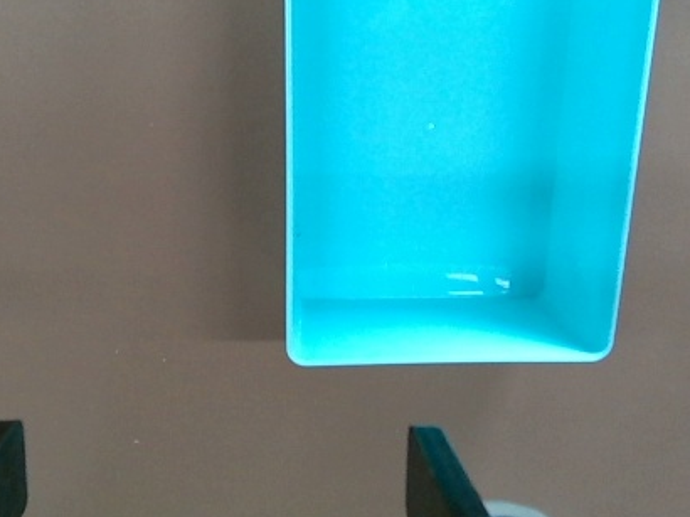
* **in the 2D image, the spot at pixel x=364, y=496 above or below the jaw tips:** below
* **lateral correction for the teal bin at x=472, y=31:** right
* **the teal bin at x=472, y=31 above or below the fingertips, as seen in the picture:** above
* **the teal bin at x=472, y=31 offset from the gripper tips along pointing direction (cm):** 37.7
